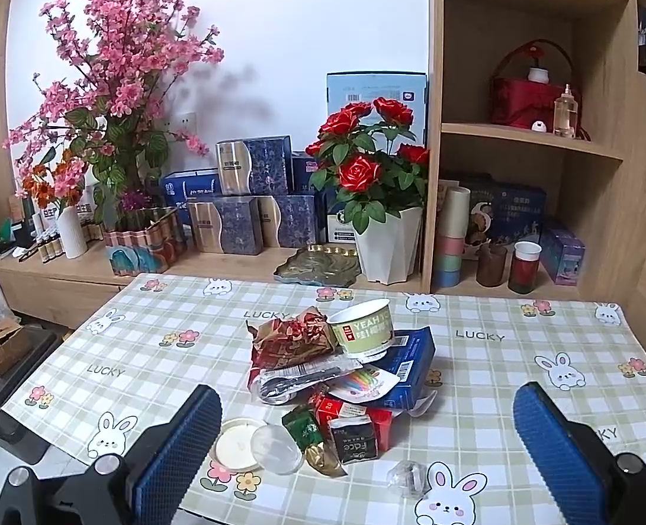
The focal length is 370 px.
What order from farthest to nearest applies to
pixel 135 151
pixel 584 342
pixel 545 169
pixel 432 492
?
pixel 135 151
pixel 545 169
pixel 584 342
pixel 432 492

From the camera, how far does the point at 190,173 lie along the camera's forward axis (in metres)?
1.168

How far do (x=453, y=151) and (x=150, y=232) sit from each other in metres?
0.877

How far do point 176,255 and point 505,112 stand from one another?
101.4 centimetres

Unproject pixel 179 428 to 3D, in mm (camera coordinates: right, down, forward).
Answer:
(-39, 43, 84)

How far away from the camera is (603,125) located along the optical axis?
61.2 centimetres

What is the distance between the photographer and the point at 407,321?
667 millimetres

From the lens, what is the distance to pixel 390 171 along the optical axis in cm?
72.3

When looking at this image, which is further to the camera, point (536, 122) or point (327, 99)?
point (327, 99)

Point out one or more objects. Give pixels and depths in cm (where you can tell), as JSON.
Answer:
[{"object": "blue box", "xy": [408, 365], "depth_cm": 43.0}, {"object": "checked counter", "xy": [517, 382]}, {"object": "green sachet", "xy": [302, 426], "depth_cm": 40.4}, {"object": "rose pot", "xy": [389, 251], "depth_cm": 80.5}, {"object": "green tray", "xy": [317, 266], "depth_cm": 96.4}, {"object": "white round lid", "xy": [237, 445], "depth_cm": 43.1}]

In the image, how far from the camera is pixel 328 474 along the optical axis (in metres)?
0.385

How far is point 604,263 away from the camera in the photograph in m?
0.642

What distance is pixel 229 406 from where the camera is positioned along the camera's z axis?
0.495m

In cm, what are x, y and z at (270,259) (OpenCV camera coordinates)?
(-14.7, -0.9, 102.1)

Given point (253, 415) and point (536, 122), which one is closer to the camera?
point (253, 415)

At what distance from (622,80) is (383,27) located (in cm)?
65.6

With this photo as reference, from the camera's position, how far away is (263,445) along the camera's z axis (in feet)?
1.410

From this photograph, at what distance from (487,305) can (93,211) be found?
143.9 cm
